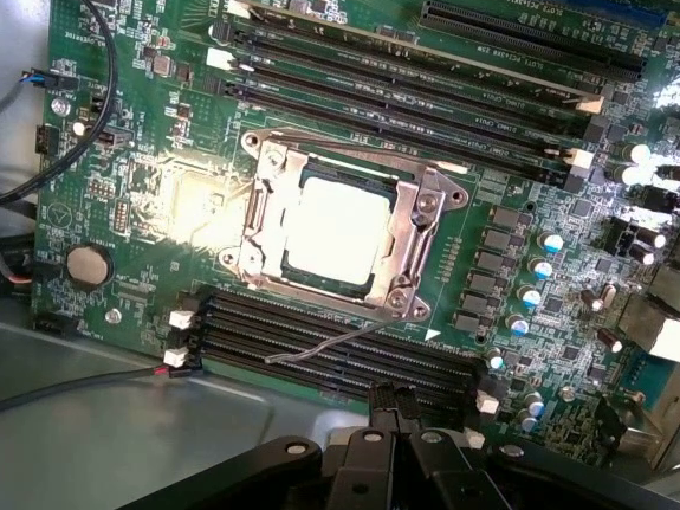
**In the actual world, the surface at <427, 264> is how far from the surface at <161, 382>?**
140 mm

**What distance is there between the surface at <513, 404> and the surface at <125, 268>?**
203 mm

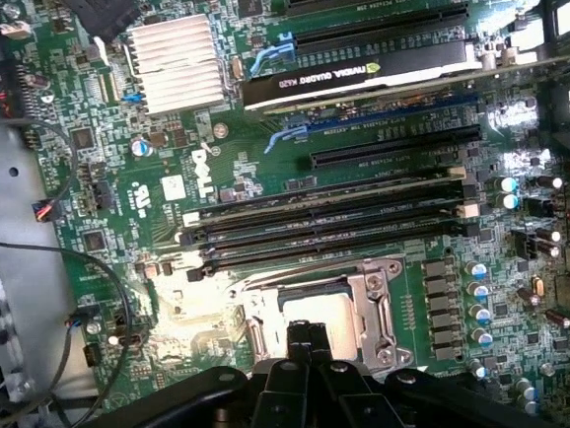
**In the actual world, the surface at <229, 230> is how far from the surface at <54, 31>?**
144 mm

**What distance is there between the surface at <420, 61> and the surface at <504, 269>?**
142 mm

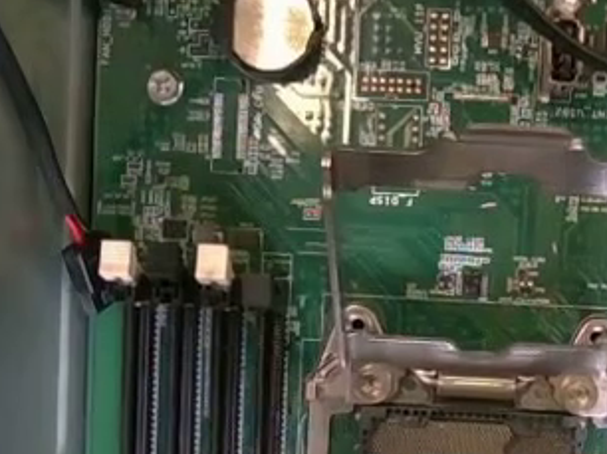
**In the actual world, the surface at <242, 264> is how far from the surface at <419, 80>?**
58 mm

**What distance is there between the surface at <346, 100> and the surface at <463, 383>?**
70 mm

